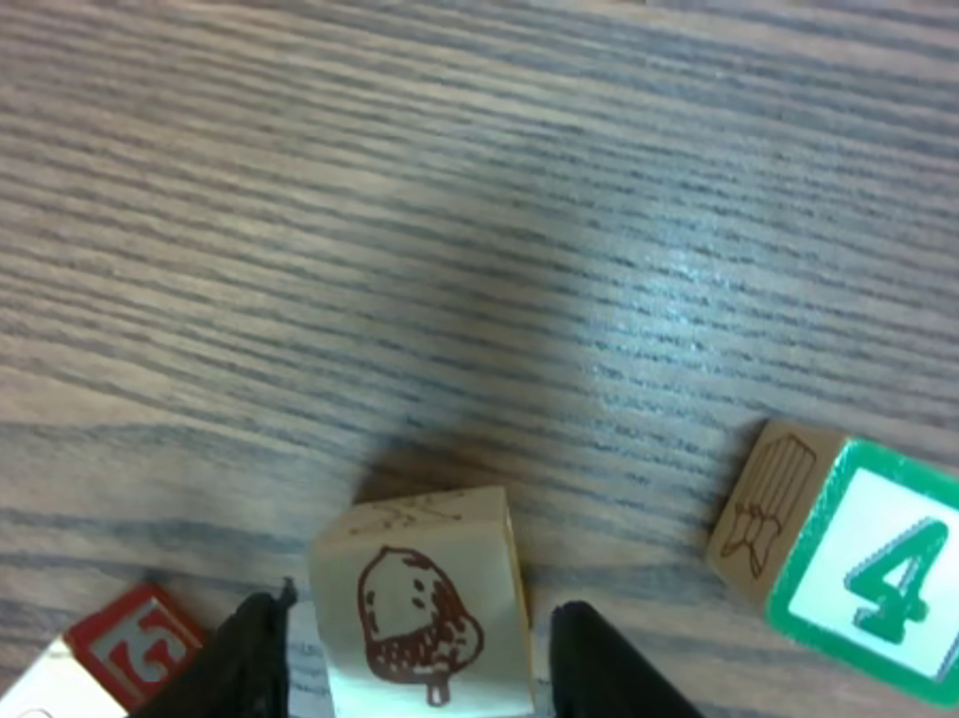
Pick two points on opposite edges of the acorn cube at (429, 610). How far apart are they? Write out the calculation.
Real size ~ 3.1 cm
Edge pixels: (319, 627), (524, 597)
Apparent size = sqrt((524 - 319)**2 + (627 - 597)**2) = 207 px
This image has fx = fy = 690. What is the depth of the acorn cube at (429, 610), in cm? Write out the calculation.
Distance = focal length * real size / apparent size = 690 * 3.1 / 207 = 10.3 cm
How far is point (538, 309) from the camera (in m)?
0.129
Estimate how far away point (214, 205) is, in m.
0.135
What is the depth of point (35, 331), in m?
0.140
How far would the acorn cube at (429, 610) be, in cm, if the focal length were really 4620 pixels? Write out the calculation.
Distance = focal length * real size / apparent size = 4620 * 3.1 / 207 = 69.2 cm
